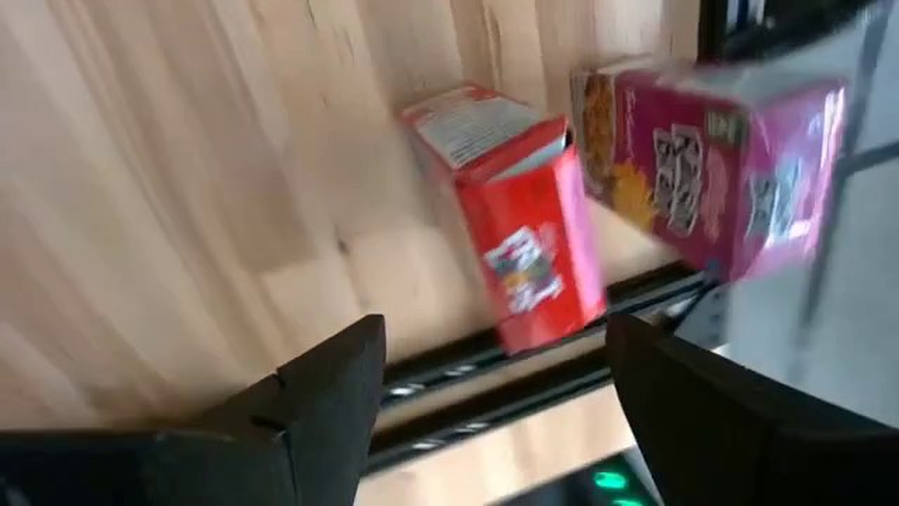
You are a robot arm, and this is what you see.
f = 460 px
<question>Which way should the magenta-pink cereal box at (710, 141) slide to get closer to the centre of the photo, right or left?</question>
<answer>left</answer>
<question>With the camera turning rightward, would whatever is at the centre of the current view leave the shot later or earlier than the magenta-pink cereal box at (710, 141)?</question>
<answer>earlier</answer>
